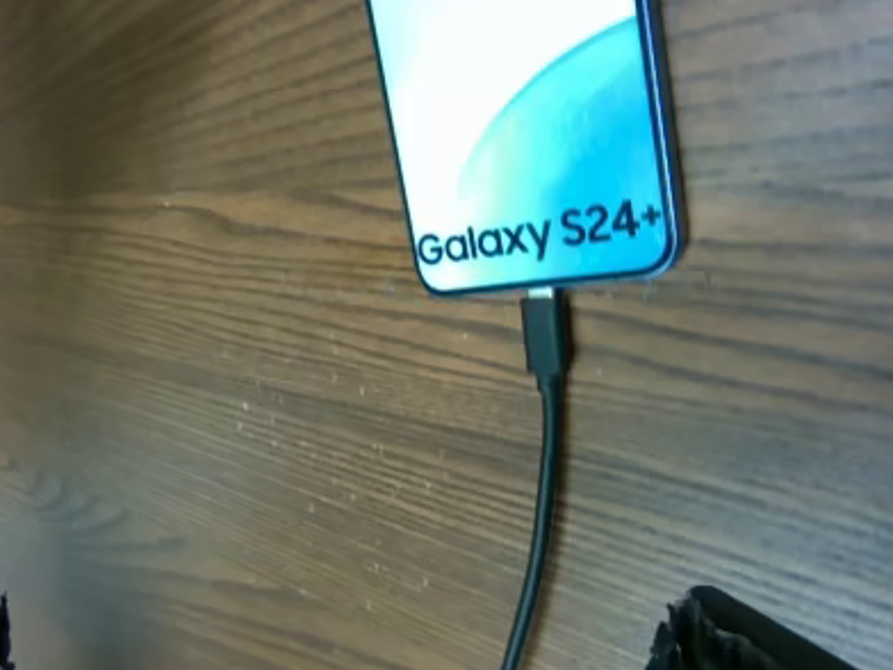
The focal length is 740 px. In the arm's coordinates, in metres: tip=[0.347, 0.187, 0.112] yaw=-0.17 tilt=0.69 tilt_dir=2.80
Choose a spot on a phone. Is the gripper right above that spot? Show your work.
Phone: pixel (518, 26)
Where the gripper would land: (663, 374)
Offset right in the picture ≈ -0.042 m
Offset up in the picture ≈ 0.082 m
Picture right, in the arm's axes = (cos(yaw), sin(yaw)) = (cos(-0.17), sin(-0.17)) = (0.986, -0.169)
Picture up, in the arm's axes = (-sin(yaw), cos(yaw)) = (0.169, 0.986)
Move = offset right × picture right + offset up × picture up = -0.042 × (0.986, -0.169) + 0.082 × (0.169, 0.986) = (-0.028, 0.088) m
Target = tip + move = (0.347, 0.187) + (-0.028, 0.088) = (0.319, 0.275) m
Length of the move = √((-0.028)² + 0.088²) = 0.092 m
Lined up (within 0.02 m)? 0.092 ≥ 0.02, so no
